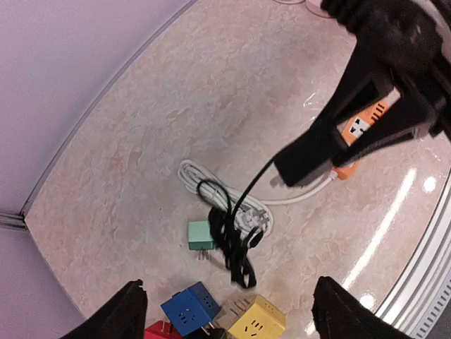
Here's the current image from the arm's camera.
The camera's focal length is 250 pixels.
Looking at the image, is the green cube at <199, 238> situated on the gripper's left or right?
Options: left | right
left
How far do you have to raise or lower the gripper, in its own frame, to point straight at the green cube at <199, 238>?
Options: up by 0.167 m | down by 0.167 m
down by 0.167 m
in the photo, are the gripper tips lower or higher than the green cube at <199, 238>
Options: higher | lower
lower
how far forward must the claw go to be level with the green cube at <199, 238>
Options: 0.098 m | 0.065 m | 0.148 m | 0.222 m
0.222 m
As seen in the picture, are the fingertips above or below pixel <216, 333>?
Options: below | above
above
